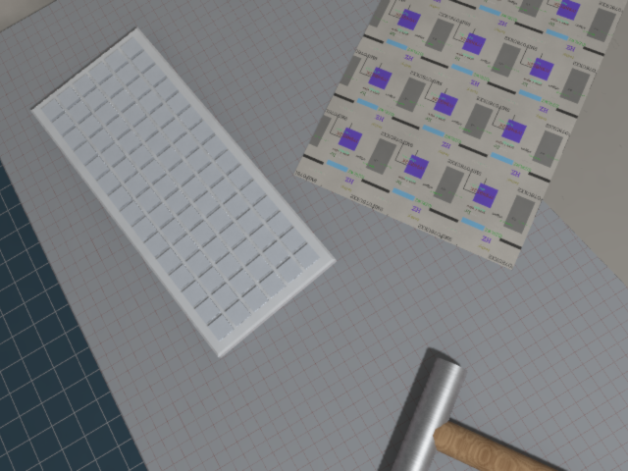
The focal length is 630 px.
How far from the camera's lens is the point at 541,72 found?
571mm

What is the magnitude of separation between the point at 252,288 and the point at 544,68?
331mm

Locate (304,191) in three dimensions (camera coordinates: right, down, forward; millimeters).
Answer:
(-8, -40, 570)

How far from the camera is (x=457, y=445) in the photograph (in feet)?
1.59

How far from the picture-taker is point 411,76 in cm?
58.3

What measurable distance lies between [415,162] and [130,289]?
281mm

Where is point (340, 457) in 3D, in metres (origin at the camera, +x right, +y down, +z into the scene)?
(0.021, 0.183, 0.517)

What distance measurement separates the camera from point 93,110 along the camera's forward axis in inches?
23.39

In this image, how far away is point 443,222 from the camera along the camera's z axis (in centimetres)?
55.0

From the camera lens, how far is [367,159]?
22.43 inches

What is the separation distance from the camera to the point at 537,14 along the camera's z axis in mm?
583

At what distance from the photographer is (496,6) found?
58.9cm

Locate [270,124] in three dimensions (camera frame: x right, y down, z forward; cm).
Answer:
(-4.1, -10.4, 58.8)

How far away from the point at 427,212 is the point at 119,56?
0.33m

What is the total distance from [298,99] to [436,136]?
0.435ft

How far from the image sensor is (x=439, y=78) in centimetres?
58.0

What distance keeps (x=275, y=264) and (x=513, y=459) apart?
0.24 metres

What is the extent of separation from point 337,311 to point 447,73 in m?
0.24
